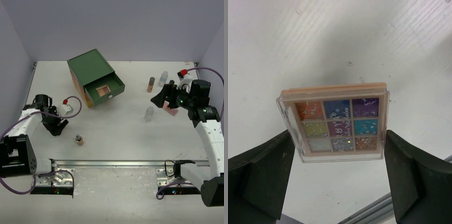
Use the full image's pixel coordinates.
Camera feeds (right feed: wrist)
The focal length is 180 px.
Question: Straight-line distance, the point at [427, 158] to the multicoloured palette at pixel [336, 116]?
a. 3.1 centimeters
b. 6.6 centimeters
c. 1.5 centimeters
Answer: b

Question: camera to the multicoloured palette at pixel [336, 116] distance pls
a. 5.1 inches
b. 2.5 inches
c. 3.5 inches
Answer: a

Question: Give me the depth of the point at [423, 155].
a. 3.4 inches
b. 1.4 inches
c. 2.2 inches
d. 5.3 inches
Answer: a

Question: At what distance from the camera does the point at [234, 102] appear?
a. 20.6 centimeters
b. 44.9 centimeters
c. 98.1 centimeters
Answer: a

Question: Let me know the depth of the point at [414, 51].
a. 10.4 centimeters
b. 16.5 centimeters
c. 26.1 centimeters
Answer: b

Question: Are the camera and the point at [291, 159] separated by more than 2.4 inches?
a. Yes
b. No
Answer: a

